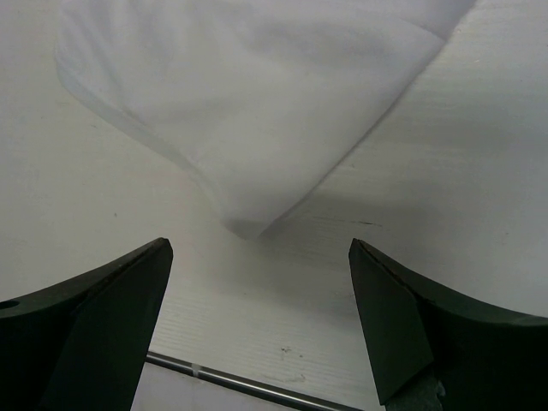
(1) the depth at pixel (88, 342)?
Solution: about 3.3 inches
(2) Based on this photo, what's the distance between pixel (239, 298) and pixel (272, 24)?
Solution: about 6.7 inches
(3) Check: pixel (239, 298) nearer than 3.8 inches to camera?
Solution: no
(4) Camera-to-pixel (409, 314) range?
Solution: about 3.4 inches
